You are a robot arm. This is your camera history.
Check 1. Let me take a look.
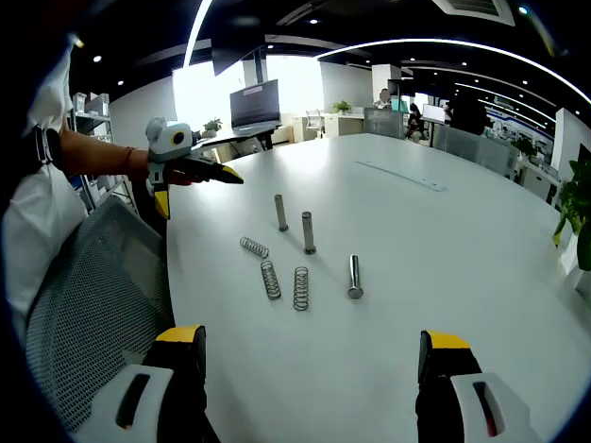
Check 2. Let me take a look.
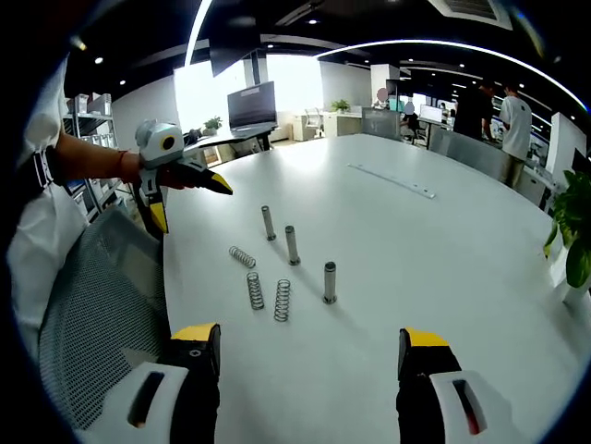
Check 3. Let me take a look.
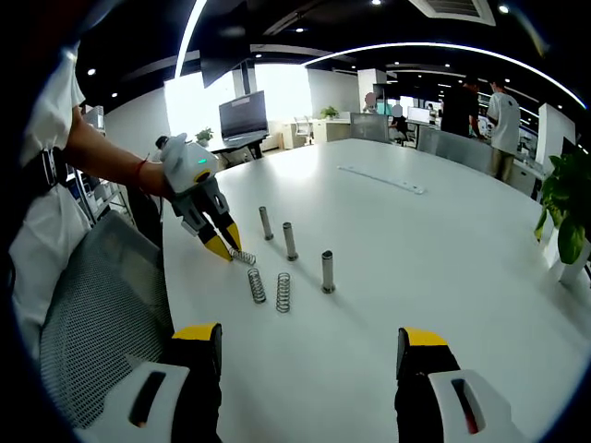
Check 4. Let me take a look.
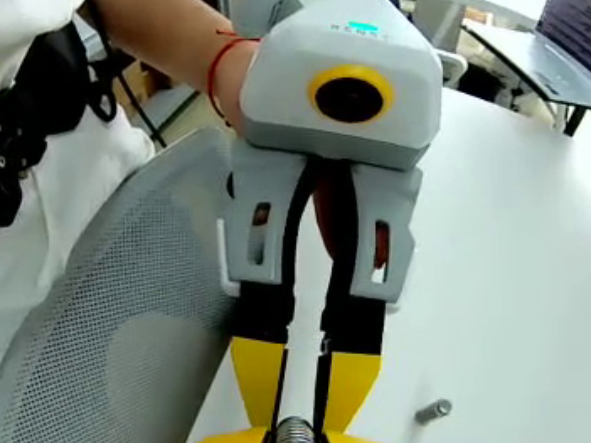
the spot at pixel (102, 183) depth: 236 mm
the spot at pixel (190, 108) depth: 1922 mm
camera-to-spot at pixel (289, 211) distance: 147 mm
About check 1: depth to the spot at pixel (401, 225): 297 mm
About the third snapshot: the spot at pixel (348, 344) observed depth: 174 mm
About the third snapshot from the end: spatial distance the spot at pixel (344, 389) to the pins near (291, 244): 182 mm
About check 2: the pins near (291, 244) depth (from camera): 252 mm
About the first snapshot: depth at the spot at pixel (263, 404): 111 mm
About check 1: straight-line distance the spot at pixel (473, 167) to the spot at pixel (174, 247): 1072 mm
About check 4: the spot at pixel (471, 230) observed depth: 426 mm
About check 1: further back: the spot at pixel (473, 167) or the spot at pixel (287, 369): the spot at pixel (473, 167)
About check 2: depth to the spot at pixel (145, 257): 288 mm
